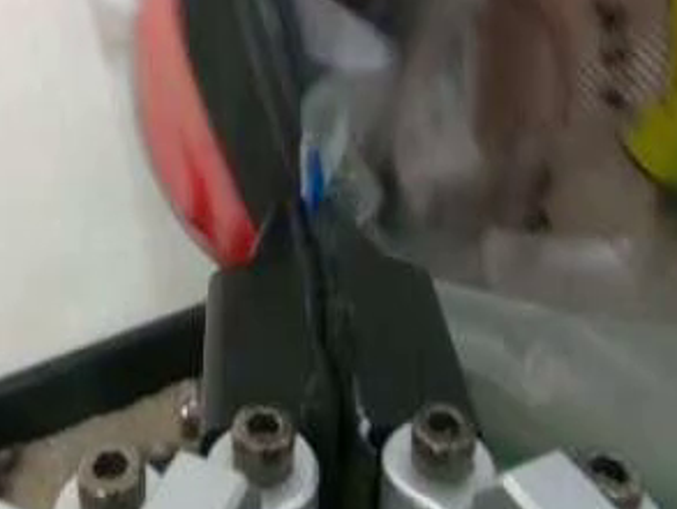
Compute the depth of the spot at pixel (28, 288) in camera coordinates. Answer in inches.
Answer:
18.9 in
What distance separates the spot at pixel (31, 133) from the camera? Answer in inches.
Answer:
17.1 in
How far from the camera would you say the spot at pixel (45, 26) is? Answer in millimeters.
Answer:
411 mm
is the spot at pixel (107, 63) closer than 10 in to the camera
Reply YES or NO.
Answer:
NO
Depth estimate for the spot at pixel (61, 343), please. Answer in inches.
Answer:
20.0 in
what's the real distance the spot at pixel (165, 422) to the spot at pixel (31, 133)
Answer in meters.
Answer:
0.193 m
